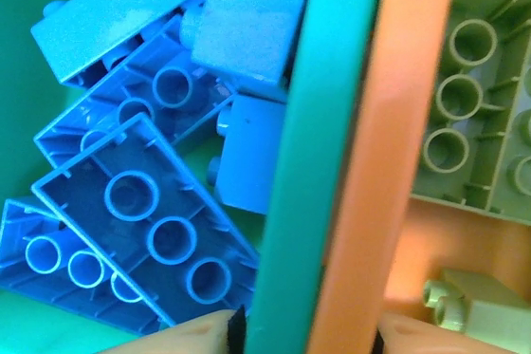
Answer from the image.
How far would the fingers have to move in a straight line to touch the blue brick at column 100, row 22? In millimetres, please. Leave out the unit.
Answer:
114
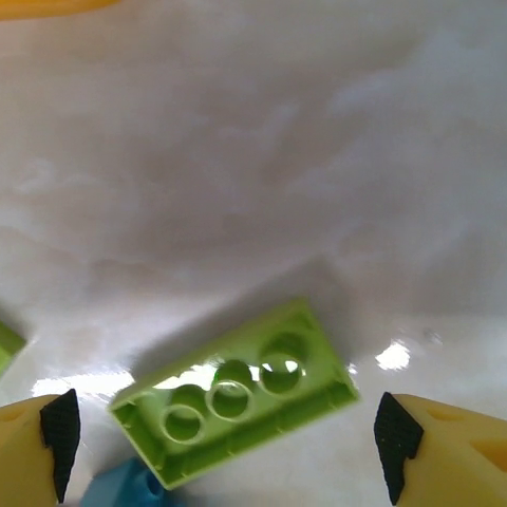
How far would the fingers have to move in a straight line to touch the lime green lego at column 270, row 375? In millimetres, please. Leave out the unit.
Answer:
28
